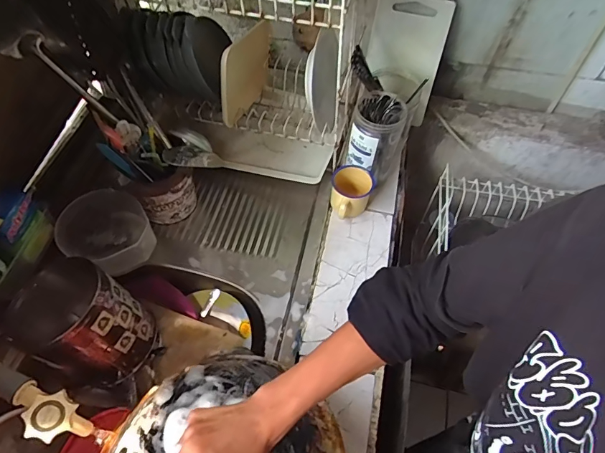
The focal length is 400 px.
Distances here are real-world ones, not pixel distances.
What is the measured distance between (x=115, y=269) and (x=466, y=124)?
2.585 feet

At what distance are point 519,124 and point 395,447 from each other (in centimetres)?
73.4

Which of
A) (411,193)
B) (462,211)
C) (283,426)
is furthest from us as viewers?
(411,193)

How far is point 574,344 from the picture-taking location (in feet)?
0.859

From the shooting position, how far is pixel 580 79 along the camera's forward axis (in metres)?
0.878

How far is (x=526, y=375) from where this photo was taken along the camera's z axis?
0.954 ft

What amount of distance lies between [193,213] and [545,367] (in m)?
0.658

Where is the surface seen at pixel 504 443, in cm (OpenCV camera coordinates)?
(16.1, 17.3, 32.2)

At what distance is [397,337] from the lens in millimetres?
401

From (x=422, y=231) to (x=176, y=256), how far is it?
2.024 feet

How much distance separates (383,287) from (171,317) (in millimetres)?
434

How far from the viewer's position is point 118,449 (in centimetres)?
45.8

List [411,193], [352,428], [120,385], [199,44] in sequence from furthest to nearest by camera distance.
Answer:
[411,193]
[199,44]
[120,385]
[352,428]

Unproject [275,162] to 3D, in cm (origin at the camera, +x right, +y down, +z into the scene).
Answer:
(-5.5, -13.4, 84.4)

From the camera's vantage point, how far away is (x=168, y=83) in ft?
2.513

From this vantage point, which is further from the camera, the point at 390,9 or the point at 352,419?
the point at 390,9

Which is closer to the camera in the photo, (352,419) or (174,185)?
(352,419)

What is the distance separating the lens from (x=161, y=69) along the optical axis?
0.739 metres

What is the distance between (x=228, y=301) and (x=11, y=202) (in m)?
0.367

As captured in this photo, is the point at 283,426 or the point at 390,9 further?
the point at 390,9

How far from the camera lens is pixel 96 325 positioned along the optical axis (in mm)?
571

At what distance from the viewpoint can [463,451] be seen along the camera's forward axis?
47.4 cm

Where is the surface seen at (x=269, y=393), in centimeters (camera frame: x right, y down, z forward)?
(-3.3, 16.7, 40.3)
